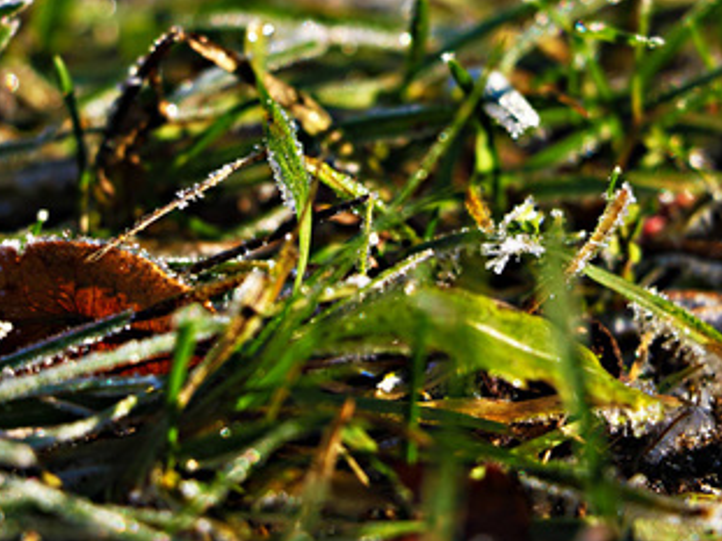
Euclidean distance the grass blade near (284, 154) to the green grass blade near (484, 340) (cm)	3
